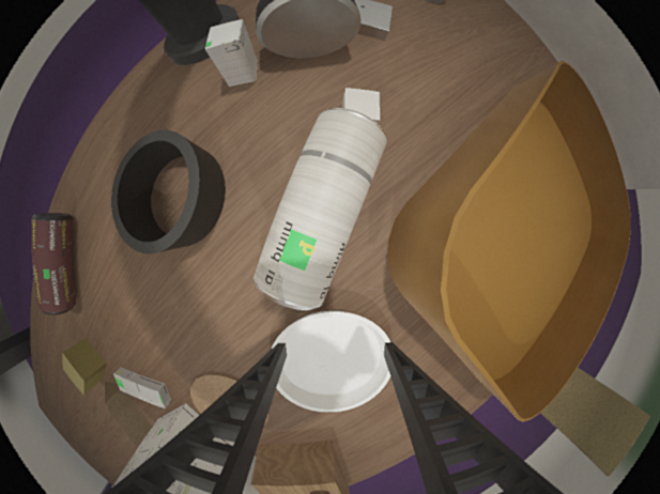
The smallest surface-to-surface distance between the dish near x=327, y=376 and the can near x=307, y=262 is 1.1 cm.
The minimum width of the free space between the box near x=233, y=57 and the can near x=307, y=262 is 8.1 cm.
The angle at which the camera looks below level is 83°.
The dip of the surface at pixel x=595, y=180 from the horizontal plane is 90°.
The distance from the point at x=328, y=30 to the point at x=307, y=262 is 18.7 cm.
